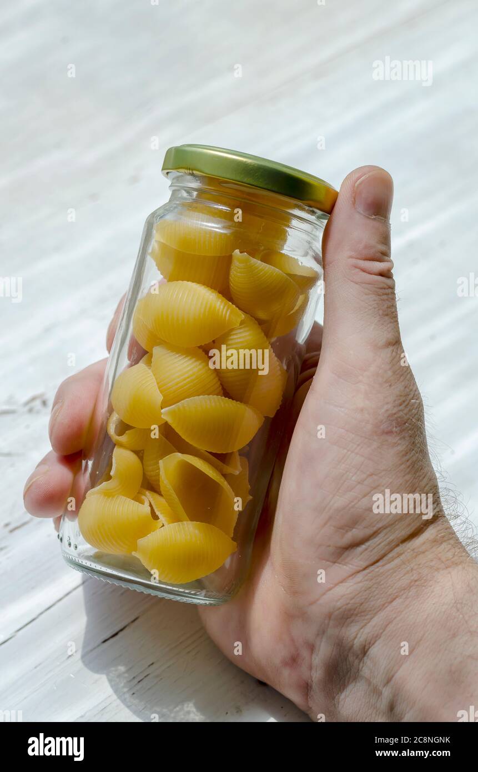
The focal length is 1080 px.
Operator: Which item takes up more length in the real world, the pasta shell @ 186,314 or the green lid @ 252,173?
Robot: The green lid.
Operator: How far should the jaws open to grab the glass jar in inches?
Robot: About 2.4 inches.
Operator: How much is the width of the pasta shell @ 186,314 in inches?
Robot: About 0.8 inches.
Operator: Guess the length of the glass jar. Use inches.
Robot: About 5.8 inches.
